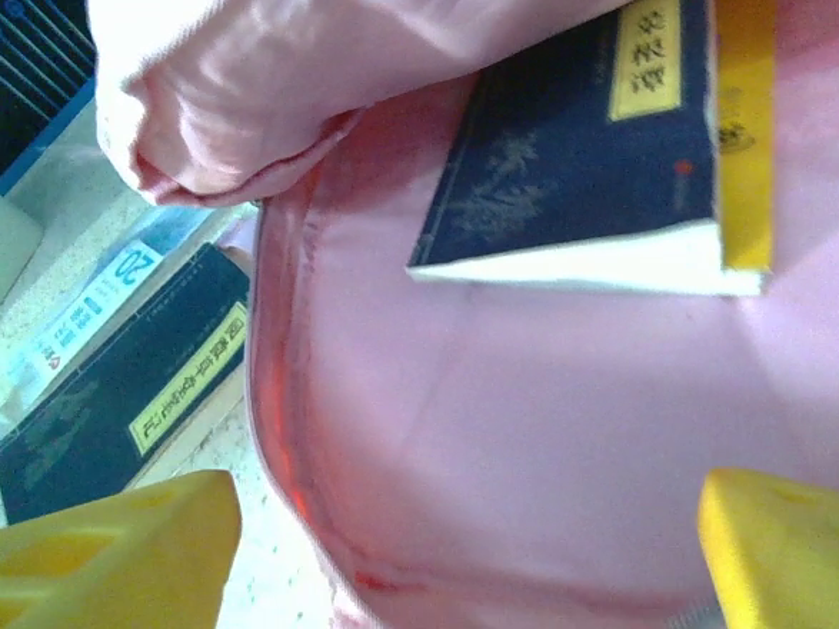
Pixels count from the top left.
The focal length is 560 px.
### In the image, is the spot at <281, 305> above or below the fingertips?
Above

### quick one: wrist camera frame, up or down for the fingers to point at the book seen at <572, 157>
Up

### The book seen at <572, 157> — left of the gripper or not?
No

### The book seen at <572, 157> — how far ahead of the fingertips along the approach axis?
17.4 centimeters

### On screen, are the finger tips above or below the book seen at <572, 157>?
Below

